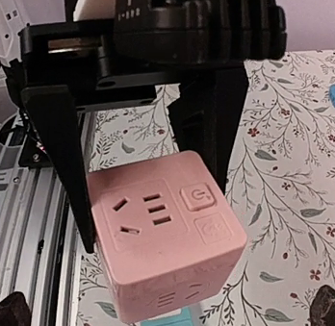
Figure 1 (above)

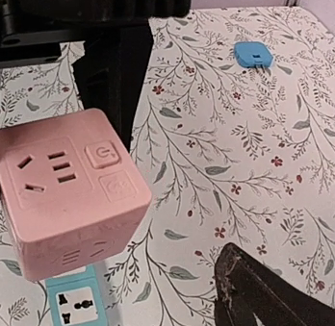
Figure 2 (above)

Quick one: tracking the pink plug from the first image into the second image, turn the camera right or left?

Left

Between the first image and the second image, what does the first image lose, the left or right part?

Right

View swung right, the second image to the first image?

No

